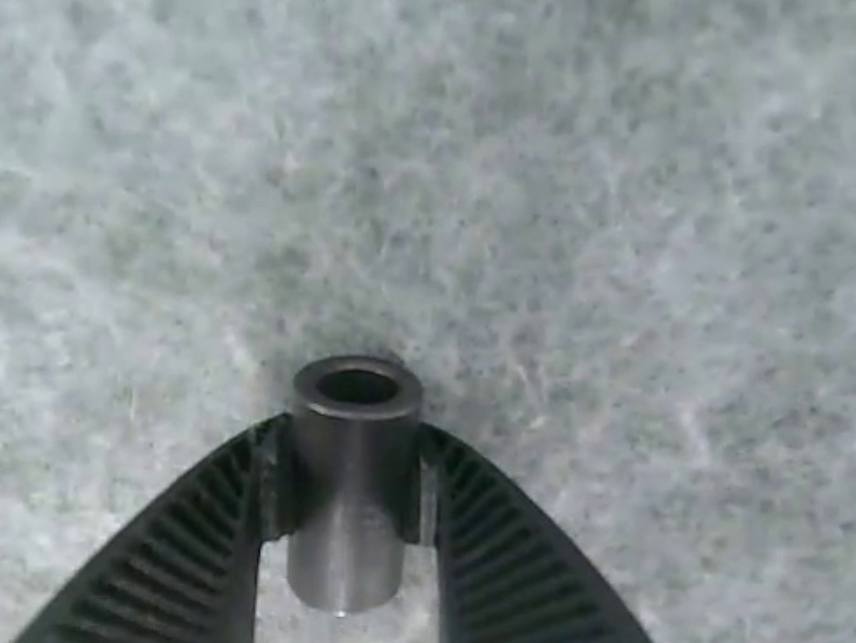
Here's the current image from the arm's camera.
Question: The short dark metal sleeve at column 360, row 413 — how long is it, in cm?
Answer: 3.8 centimetres

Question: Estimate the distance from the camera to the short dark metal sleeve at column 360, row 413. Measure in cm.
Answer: 10.5 centimetres

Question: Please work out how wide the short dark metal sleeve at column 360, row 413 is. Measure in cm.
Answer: 1.8 centimetres

